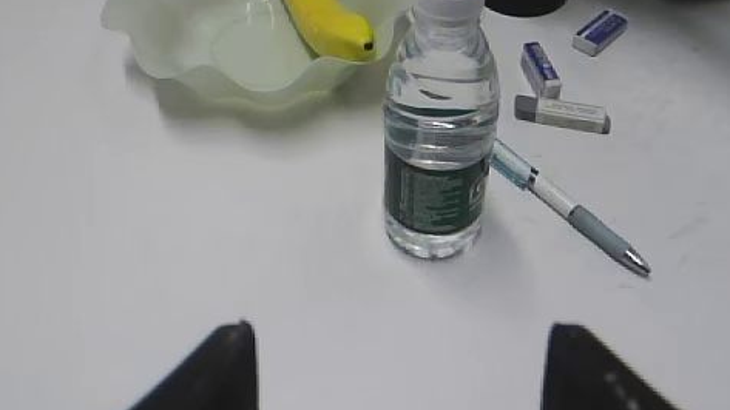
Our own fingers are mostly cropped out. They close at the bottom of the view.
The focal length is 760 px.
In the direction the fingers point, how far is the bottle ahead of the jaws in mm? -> 241 mm
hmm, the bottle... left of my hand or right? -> right
